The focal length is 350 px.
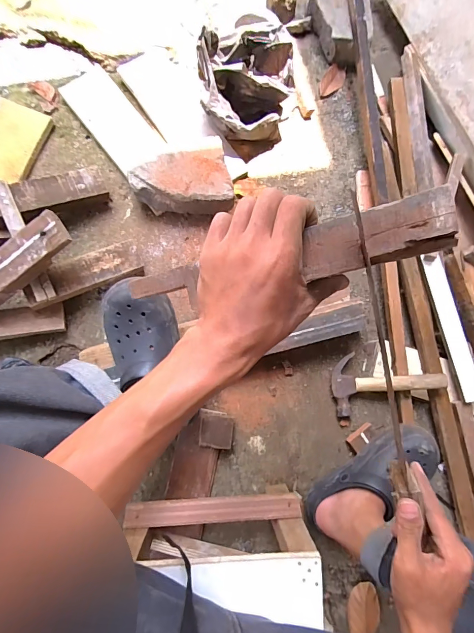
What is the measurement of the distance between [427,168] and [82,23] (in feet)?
2.911

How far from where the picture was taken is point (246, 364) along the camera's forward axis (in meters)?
0.272

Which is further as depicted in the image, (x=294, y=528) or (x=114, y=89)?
(x=114, y=89)

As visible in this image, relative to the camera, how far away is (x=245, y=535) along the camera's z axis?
26.98 inches

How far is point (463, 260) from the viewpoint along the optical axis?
2.428 ft

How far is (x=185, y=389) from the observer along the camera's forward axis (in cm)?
25.8

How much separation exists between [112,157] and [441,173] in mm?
733

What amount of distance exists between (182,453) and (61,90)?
0.833 metres

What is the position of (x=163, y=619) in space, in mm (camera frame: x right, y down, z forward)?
(-71, 291, 338)

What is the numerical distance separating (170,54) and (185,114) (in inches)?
6.75

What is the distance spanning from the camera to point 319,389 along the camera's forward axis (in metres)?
0.742

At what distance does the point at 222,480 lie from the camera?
2.290ft

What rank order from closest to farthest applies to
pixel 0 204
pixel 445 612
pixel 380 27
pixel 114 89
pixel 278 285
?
pixel 278 285, pixel 445 612, pixel 0 204, pixel 114 89, pixel 380 27

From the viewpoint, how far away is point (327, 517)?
628 millimetres

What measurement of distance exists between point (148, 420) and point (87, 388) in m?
0.234

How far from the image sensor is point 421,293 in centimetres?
73.9

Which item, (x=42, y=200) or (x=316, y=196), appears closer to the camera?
(x=42, y=200)

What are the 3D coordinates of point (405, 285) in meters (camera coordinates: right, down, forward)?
(0.361, -0.067, 0.754)

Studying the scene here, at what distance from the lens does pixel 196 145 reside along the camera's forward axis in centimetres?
81.0

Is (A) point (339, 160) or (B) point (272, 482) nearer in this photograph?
(B) point (272, 482)

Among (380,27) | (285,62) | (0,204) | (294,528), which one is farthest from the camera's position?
(380,27)

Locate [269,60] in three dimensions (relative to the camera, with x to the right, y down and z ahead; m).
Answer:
(0.068, -0.529, 0.728)

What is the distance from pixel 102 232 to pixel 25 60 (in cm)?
50.1
